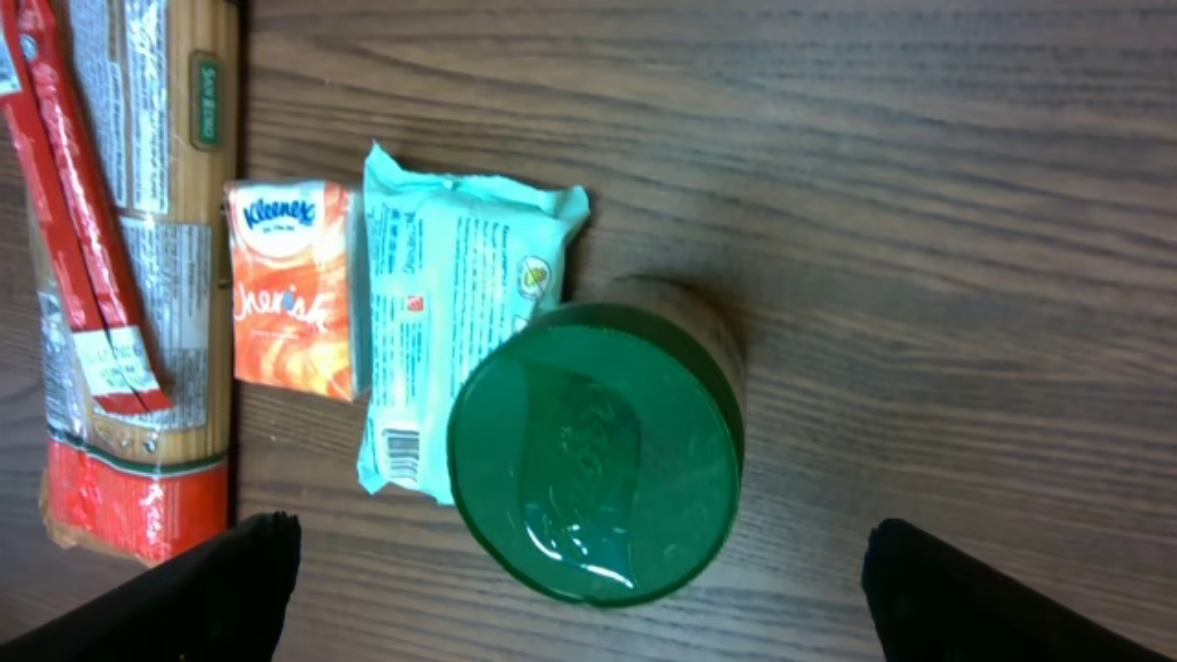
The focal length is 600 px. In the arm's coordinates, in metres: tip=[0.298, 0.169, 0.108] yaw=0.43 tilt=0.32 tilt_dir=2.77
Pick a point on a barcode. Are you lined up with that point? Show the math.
Barcode: at (398, 440)
Spot straight below the gripper: (618, 464)
Gap right in the picture ≈ -0.091 m
Gap up in the picture ≈ -0.028 m (measured in the arm's xy plane; from this camera angle, the point appears above the landing spot)
Picture right, in the arm's axes = (cos(yaw), sin(yaw)) = (cos(0.43), sin(0.43)) = (0.909, 0.417)
Picture up, in the arm's axes = (-sin(yaw), cos(yaw)) = (-0.417, 0.909)
Move = gap right · picture right + gap up · picture up = -0.091 · (0.909, 0.417) + (-0.028) · (-0.417, 0.909) = (-0.071, -0.063) m
New position = tip + move = (0.298, 0.169) + (-0.071, -0.063) = (0.227, 0.106) m
Distance to move = √((-0.071)² + (-0.063)²) = 0.095 m
Lined up (within 0.02 m)? 0.095 ≥ 0.02, so no
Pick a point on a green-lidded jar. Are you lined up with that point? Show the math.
Green-lidded jar: at (598, 412)
Spot straight below the gripper: (618, 464)
Gap right in the picture ≈ -0.005 m
Gap up in the picture ≈ 0.011 m
Picture right, in the arm's axes = (cos(yaw), sin(yaw)) = (cos(0.43), sin(0.43)) = (0.909, 0.417)
Picture up, in the arm's axes = (-sin(yaw), cos(yaw)) = (-0.417, 0.909)
Move = gap right · picture right + gap up · picture up = -0.005 · (0.909, 0.417) + 0.011 · (-0.417, 0.909) = (-0.009, 0.008) m
New position = tip + move = (0.298, 0.169) + (-0.009, 0.008) = (0.289, 0.177) m
Distance to move = √((-0.009)² + 0.008²) = 0.012 m
Lined up (within 0.02 m)? 0.012 < 0.02, so yes
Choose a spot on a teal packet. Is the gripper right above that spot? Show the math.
Teal packet: at (471, 232)
Spot straight below the gripper: (618, 464)
Gap right in the picture ≈ -0.056 m
Gap up in the picture ≈ 0.046 m
Picture right, in the arm's axes = (cos(yaw), sin(yaw)) = (cos(0.43), sin(0.43)) = (0.909, 0.417)
Picture up, in the arm's axes = (-sin(yaw), cos(yaw)) = (-0.417, 0.909)
Move = gap right · picture right + gap up · picture up = -0.056 · (0.909, 0.417) + 0.046 · (-0.417, 0.909) = (-0.070, 0.018) m
New position = tip + move = (0.298, 0.169) + (-0.070, 0.018) = (0.228, 0.187) m
Distance to move = √((-0.070)² + 0.018²) = 0.072 m
Lined up (within 0.02 m)? 0.072 ≥ 0.02, so no
